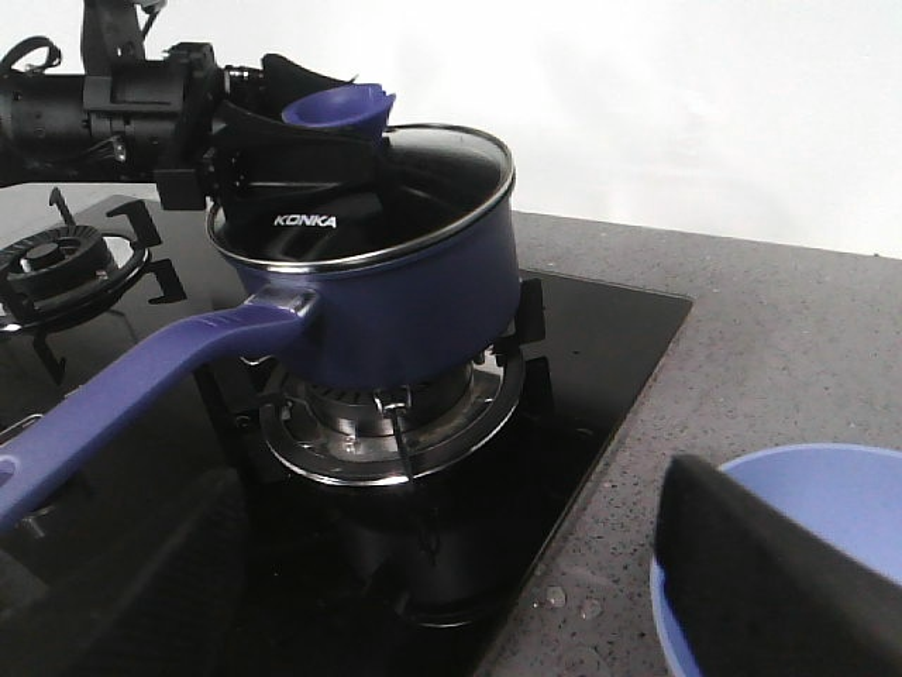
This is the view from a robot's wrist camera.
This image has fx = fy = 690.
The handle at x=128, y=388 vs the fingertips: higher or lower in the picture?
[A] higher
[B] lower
A
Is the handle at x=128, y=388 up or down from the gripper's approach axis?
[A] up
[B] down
B
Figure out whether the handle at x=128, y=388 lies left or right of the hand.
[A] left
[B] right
A
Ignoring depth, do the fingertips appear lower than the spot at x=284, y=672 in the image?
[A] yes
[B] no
B
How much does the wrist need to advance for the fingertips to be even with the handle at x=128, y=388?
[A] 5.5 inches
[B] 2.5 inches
A
